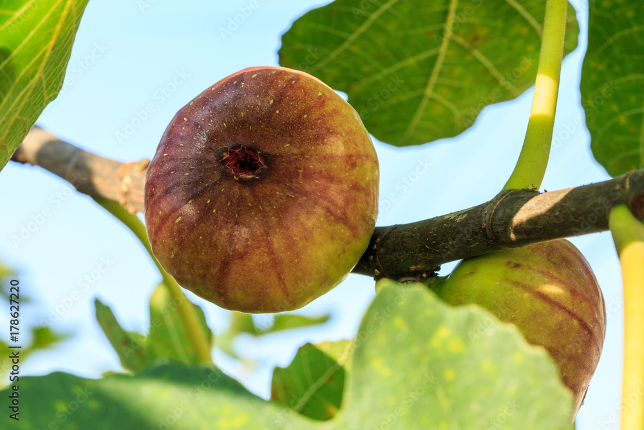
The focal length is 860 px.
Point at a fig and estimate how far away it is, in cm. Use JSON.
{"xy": [262, 191], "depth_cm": 17.6}
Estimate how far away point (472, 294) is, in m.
0.171
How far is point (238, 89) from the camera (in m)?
0.180
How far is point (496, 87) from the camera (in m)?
0.247
